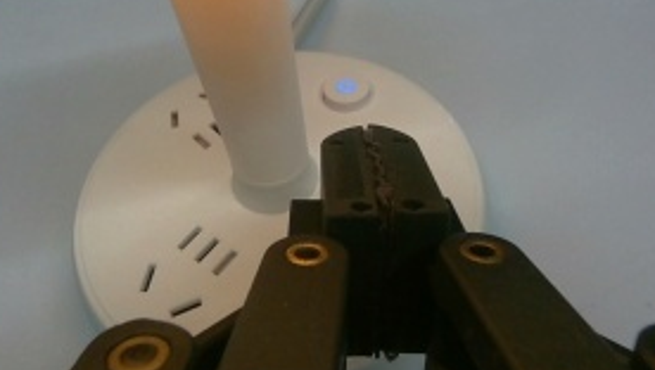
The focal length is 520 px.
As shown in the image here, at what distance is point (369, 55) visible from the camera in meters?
0.221

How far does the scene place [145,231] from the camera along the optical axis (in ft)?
0.457

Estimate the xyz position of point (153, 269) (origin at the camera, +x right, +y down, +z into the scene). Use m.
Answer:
(-0.045, 0.021, 0.133)

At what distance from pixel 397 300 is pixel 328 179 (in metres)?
0.022

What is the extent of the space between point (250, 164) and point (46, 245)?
93 mm

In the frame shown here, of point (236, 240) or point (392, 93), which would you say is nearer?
point (236, 240)

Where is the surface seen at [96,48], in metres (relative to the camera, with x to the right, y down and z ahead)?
(-0.110, -0.065, 0.238)

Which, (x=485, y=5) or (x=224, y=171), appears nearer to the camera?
(x=224, y=171)

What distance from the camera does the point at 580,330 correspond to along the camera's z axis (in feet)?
0.190

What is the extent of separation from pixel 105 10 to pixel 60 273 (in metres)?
0.151

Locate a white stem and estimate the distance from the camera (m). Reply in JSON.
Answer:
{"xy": [229, 22], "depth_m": 0.093}

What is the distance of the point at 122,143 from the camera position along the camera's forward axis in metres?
0.159

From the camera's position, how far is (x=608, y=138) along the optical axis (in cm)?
18.6

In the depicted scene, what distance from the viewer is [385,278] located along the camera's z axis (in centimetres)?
7.9

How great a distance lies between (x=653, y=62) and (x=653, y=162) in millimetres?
54

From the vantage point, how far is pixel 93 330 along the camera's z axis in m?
0.155

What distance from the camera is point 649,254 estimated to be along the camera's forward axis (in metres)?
0.160

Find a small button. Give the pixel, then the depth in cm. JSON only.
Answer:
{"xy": [347, 88], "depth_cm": 16.4}

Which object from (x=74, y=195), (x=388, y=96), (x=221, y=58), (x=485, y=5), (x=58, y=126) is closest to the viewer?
(x=221, y=58)
